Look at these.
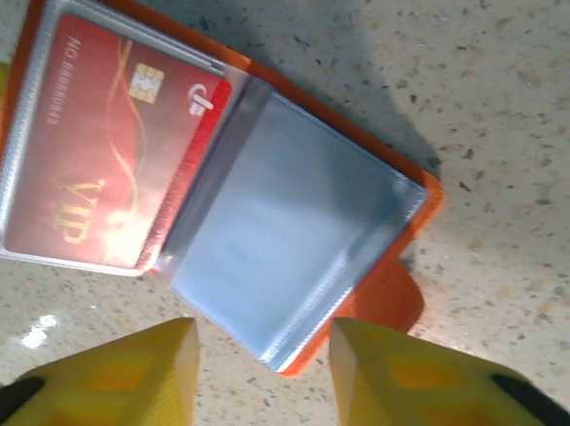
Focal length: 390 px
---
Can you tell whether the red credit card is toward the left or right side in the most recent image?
left
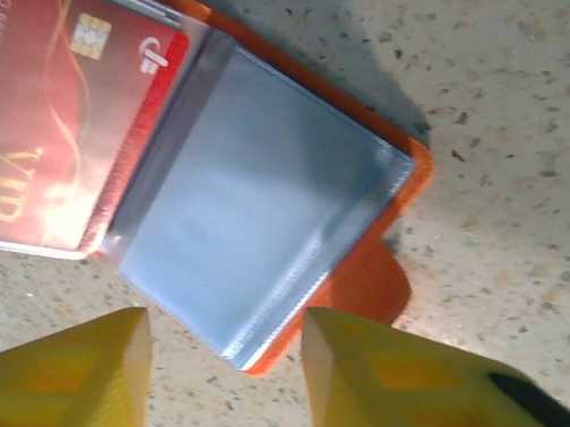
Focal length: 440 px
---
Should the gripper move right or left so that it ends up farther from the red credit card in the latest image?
right
